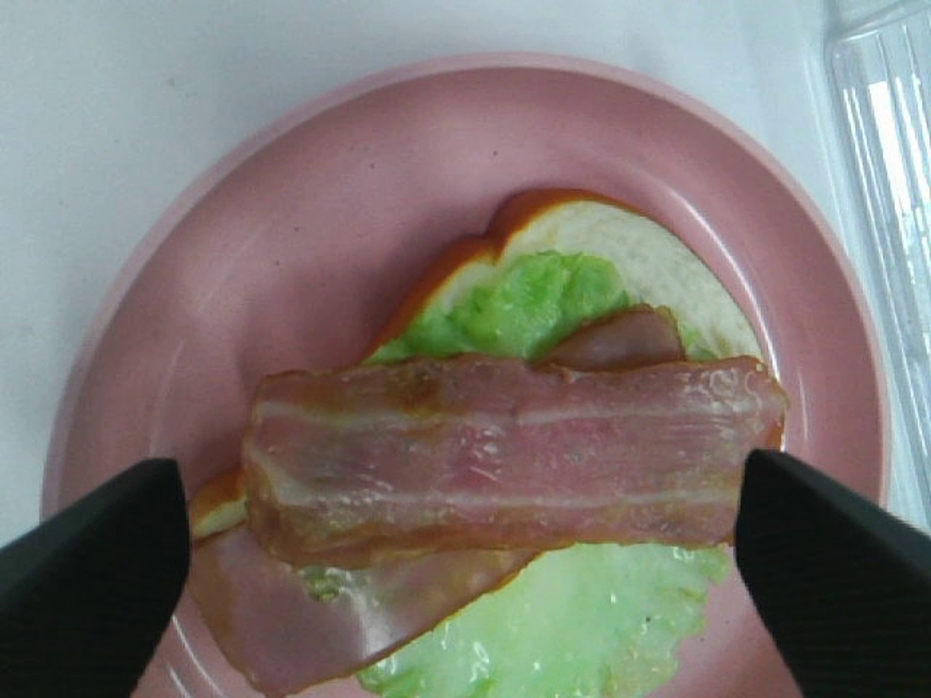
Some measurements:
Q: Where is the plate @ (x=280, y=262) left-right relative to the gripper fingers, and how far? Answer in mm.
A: left 42
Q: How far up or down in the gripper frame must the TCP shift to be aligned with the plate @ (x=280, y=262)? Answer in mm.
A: up 24
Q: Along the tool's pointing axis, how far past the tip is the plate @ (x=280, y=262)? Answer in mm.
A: 62
